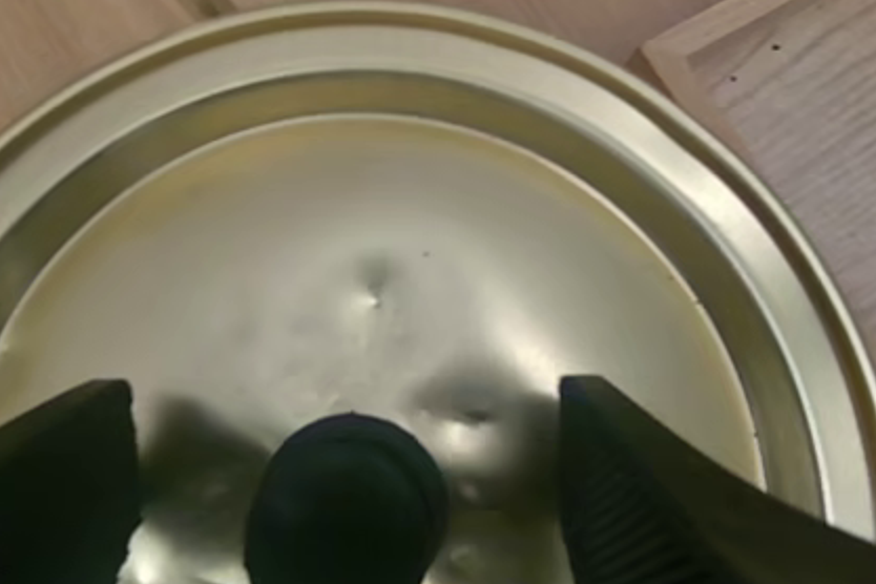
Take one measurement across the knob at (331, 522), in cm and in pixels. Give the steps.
Physical size ≈ 2.4 cm
Endpoints: (260, 487), (427, 571)
Size in pixels = √((427 − 260)² + (571 − 487)²) = 187 px
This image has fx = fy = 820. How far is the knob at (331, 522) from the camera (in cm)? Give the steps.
Distance from the camera = focal length × physical size / size in pixels = 820 × 2.4 / 187 = 10.5 cm
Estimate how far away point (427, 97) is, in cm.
14.6
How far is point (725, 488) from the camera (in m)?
0.08
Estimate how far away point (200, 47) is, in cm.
14.2
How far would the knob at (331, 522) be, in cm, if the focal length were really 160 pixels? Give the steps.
Distance from the camera = focal length × physical size / size in pixels = 160 × 2.4 / 187 = 2.1 cm
